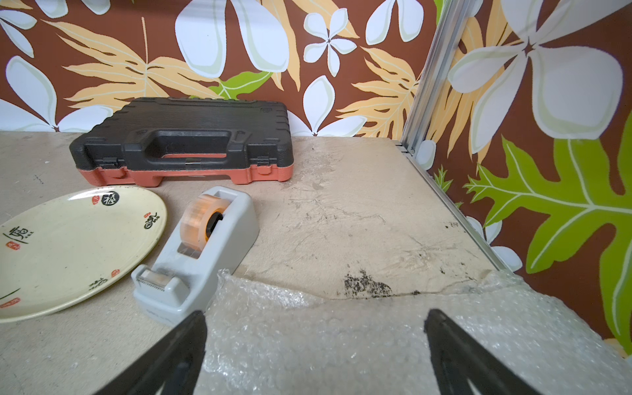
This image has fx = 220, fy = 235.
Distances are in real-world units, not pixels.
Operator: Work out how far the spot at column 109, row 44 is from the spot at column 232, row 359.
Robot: 501mm.
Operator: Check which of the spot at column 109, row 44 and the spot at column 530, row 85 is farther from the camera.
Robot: The spot at column 109, row 44.
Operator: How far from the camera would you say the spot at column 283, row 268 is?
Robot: 227mm.
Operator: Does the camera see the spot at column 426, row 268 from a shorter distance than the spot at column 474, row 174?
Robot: Yes.
